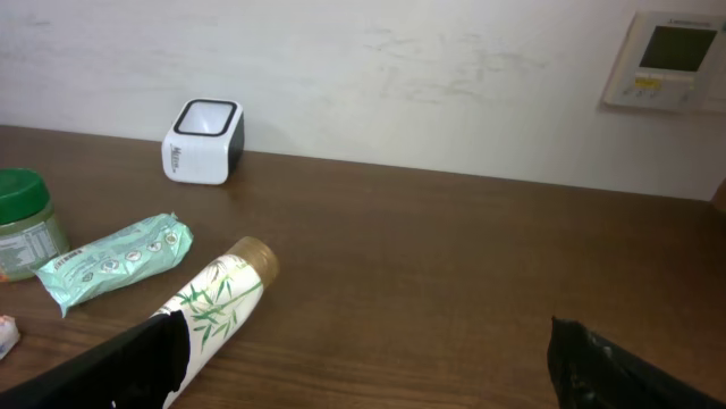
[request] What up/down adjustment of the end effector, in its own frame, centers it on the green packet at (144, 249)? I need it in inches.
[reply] For the arm to point straight at the green packet at (144, 249), its up/down shift in the gripper frame is 4 inches down.
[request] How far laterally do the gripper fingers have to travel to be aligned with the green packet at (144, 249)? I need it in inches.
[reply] Should be 8 inches left.
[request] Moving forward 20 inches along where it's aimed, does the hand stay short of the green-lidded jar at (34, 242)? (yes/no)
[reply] no
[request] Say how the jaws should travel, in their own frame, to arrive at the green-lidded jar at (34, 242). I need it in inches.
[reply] Shift 11 inches left, 4 inches down and 8 inches forward.
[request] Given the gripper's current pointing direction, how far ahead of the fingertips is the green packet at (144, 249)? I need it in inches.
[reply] That'd be 8 inches.
